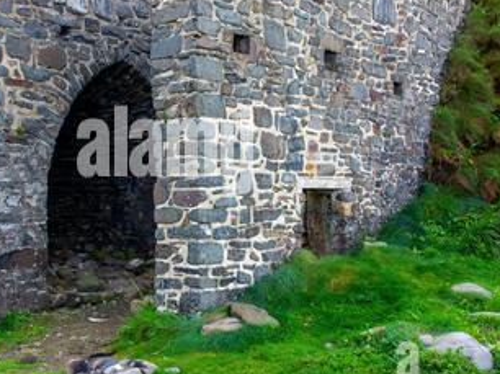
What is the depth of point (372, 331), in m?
6.055
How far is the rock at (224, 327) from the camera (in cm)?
643.0
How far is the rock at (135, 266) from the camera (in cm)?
1038.3
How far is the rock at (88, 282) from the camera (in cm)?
973.8
